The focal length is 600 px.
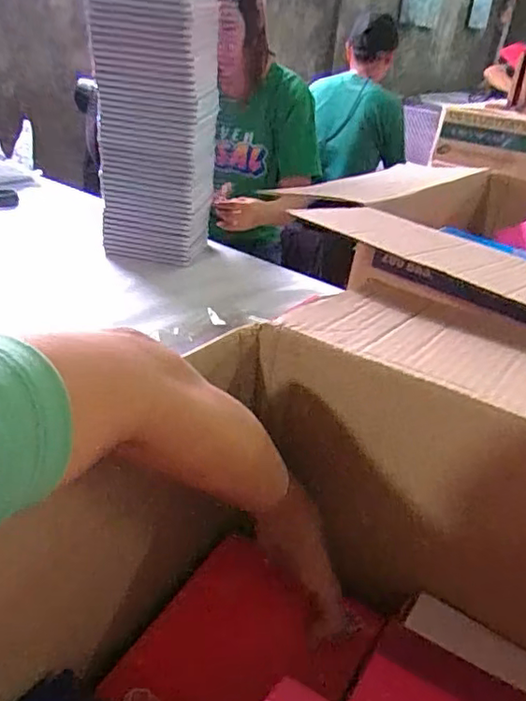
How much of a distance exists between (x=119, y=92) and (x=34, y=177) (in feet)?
1.689

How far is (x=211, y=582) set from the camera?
1.553 ft

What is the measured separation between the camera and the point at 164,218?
124.0cm

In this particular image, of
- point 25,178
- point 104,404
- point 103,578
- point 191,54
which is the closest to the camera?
point 104,404

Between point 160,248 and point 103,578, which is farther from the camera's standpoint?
point 160,248

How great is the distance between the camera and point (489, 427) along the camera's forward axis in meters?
0.392

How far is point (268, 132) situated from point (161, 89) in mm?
476

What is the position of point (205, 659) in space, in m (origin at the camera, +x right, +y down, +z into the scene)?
(-0.043, 0.231, 0.429)

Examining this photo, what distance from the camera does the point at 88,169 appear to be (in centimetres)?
229.9

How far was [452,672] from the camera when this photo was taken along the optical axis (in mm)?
397

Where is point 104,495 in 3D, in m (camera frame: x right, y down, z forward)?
(-0.101, 0.092, 0.370)

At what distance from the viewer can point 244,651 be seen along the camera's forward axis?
0.429 meters

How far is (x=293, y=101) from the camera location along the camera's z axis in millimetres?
1471

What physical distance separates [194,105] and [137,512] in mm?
955

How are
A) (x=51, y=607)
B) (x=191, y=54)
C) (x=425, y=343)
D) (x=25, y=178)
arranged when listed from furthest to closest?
(x=25, y=178), (x=191, y=54), (x=425, y=343), (x=51, y=607)

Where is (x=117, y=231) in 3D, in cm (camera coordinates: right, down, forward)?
(-30.1, -24.2, 124.1)

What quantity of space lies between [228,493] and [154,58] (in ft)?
3.207

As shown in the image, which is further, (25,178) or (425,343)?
(25,178)

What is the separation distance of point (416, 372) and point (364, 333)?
0.064m

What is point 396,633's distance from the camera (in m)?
0.417

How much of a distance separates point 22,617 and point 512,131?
62.67 inches

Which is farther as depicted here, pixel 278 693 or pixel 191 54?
pixel 191 54

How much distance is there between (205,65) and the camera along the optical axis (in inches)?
44.32
